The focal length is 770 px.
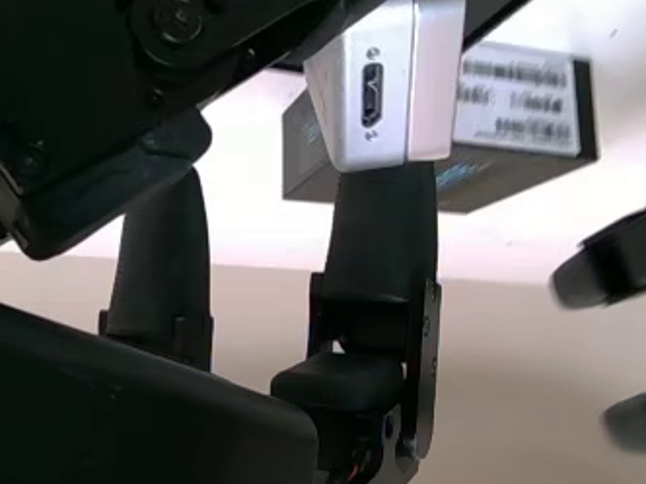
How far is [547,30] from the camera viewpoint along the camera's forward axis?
26.0 cm

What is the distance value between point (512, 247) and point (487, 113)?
0.391 meters

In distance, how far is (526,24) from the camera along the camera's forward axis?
25.5cm

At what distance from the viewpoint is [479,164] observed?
280mm

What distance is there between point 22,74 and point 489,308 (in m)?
0.817

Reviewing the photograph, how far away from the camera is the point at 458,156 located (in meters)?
0.269

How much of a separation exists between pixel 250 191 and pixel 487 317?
1.575 ft

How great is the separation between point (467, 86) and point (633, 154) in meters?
0.172

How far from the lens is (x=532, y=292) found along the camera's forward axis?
2.879ft

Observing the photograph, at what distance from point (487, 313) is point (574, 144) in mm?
603

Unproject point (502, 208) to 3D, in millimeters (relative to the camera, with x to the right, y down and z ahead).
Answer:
(115, -22, 503)

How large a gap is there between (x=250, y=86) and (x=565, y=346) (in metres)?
0.696

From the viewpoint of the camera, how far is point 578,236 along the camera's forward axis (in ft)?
1.953

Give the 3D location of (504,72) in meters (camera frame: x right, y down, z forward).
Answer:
(0.063, -0.059, 0.269)

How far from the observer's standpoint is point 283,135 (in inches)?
12.97

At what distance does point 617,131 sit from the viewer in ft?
1.189

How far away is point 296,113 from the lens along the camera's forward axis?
0.311 meters

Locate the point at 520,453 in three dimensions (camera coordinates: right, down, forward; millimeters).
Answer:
(217, 234, 874)
